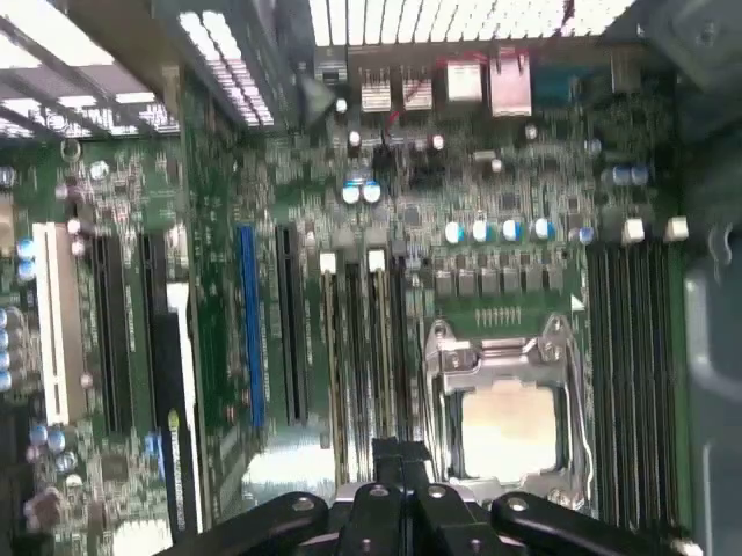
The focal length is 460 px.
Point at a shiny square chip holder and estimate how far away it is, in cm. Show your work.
Location: (504, 407)
Edges: (426, 418), (584, 410)
Span in the image = sqrt((584 - 426)^2 + (418 - 410)^2) = 158 px
Real span ≈ 7.5 cm
Distance = focal length * real span / span in the image = 460 * 7.5 / 158 = 21.8 cm
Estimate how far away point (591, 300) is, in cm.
21.7
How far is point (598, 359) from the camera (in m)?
0.215
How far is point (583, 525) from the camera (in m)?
0.096
